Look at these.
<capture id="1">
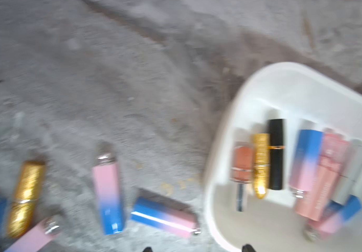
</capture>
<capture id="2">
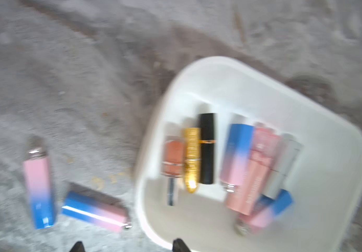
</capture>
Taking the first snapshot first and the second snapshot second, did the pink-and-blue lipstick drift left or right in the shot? left
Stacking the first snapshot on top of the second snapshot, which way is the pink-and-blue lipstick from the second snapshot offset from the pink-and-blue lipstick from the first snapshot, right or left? left
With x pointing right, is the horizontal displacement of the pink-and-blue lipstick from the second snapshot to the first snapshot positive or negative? positive
